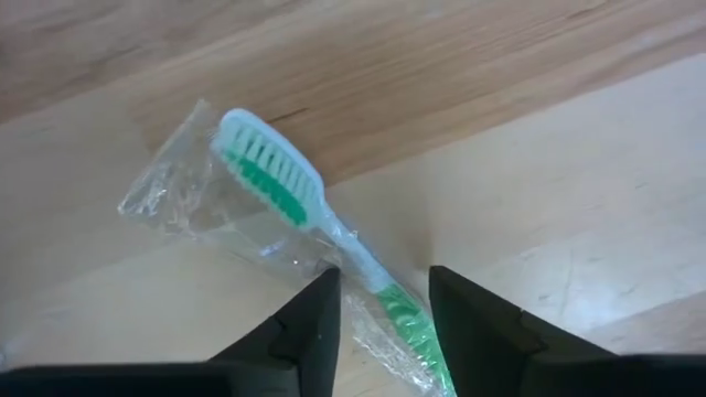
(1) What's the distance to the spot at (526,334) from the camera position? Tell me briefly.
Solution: Around 2.4 inches.
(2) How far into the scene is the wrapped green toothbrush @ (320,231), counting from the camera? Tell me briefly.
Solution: Roughly 4.1 inches from the viewpoint.
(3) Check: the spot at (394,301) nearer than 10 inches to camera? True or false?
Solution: true
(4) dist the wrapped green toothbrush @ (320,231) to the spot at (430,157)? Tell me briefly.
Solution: I get 1.5 inches.
